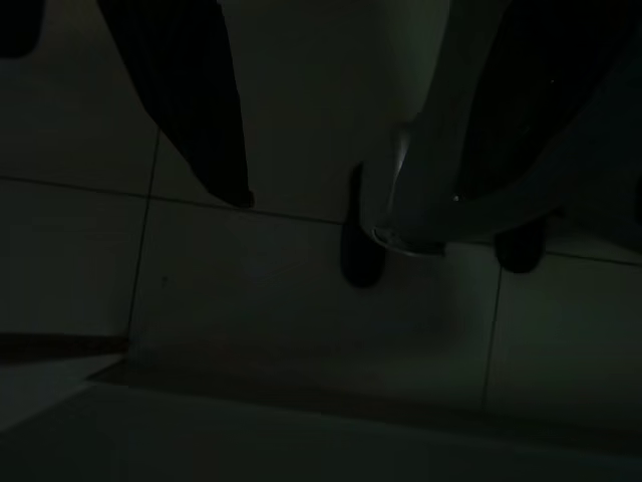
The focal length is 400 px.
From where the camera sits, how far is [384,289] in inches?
25.18

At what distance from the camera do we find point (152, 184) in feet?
2.132

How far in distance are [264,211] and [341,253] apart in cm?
14.4

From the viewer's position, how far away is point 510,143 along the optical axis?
0.082 m

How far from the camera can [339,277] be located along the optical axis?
0.641 m

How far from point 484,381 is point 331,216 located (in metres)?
0.361

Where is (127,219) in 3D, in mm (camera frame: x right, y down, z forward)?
(-318, -47, 652)

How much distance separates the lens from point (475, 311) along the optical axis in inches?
24.93

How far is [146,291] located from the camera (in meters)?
0.653

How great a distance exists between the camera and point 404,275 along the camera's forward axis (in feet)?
2.096

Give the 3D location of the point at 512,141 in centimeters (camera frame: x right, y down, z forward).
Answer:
(3.9, -2.2, 8.1)

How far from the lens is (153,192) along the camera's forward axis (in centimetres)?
65.0

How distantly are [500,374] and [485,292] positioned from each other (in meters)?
0.134

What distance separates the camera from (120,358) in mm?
637

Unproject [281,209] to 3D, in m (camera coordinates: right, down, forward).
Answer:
(-0.065, -0.062, 0.650)

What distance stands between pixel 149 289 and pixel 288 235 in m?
0.246
